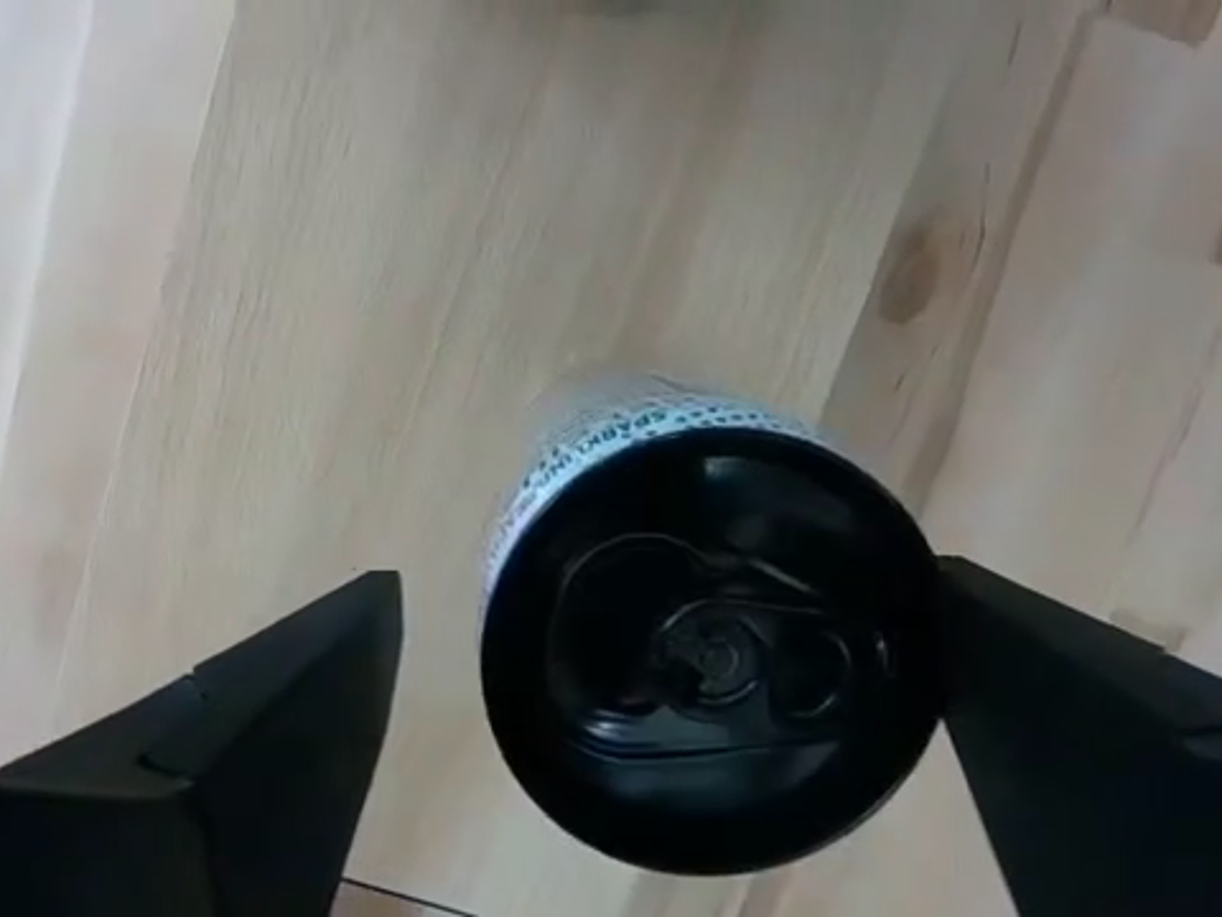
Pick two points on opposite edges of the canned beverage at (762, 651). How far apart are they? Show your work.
True size ≈ 5.5 cm
Edge pixels: (488, 576), (939, 701)
Size in pixels = √((939 − 488)² + (701 − 576)²) = 468 px
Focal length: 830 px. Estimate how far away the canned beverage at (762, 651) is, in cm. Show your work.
Depth = focal length × true size / size in pixels = 830 × 5.5 / 468 = 9.8 cm
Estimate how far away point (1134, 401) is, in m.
0.293
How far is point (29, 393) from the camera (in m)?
0.285
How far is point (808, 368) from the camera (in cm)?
24.5
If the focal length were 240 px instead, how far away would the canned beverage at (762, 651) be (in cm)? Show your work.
Depth = focal length × true size / size in pixels = 240 × 5.5 / 468 = 2.8 cm
